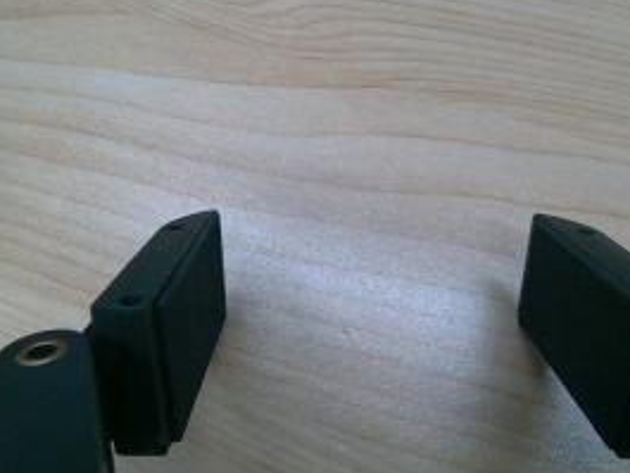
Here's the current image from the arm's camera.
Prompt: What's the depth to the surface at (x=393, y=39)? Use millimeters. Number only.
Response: 148

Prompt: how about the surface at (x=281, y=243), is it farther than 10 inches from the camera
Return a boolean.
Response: False

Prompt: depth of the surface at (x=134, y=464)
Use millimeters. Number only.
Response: 95

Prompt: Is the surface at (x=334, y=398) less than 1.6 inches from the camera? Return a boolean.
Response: False

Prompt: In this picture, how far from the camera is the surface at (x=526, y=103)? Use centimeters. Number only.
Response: 13.7

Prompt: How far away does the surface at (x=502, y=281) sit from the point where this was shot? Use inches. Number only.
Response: 4.4

